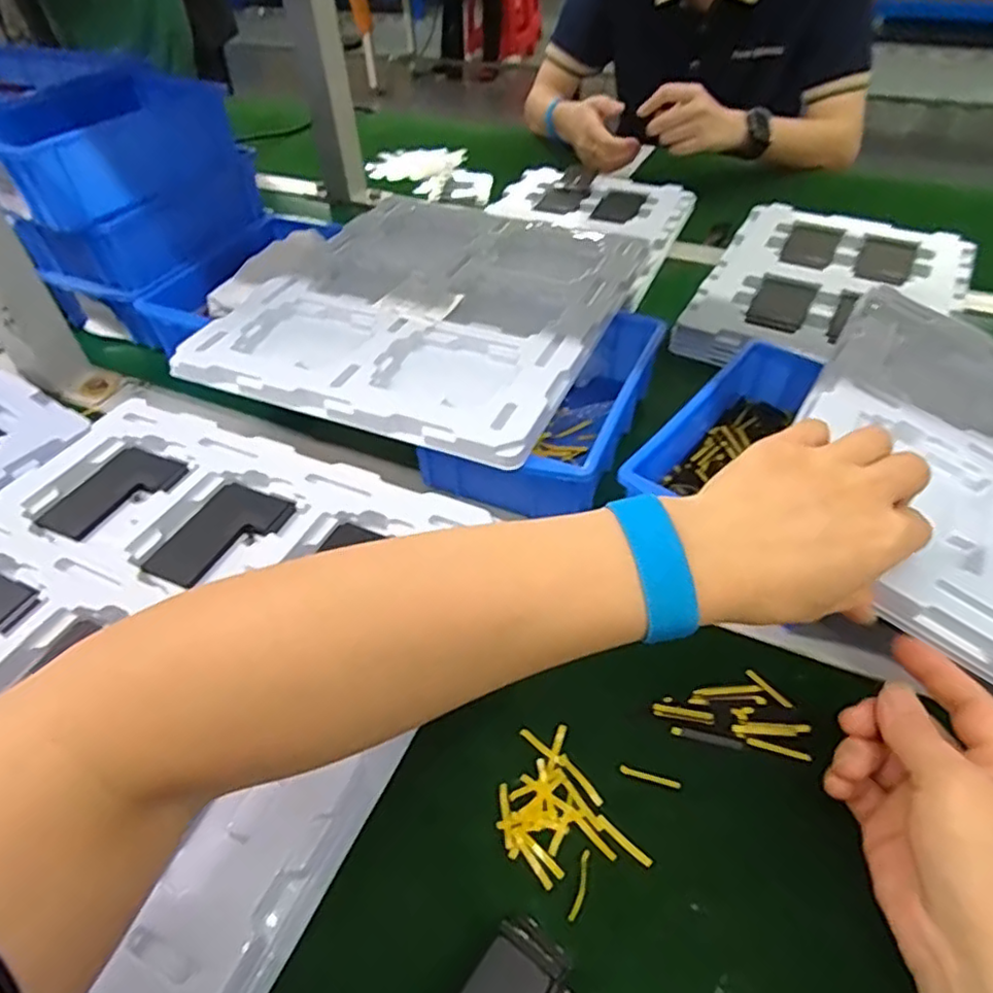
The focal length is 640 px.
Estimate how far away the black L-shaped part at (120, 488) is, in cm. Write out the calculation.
Edges: (43, 529), (167, 458)
Physical span ≈ 9.7 cm
Span in the image = sqrt((167 - 43)^2 + (529 - 458)^2) = 143 px
Distance = focal length * physical span / span in the image = 640 * 9.7 / 143 = 43.4 cm
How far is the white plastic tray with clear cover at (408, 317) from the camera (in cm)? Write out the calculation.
Edges: (171, 371), (644, 245)
Physical span ≈ 41.0 cm
Span in the image = sqrt((644 - 171)^2 + (371 - 245)^2) = 489 px
Distance = focal length * physical span / span in the image = 640 * 41.0 / 489 = 53.7 cm
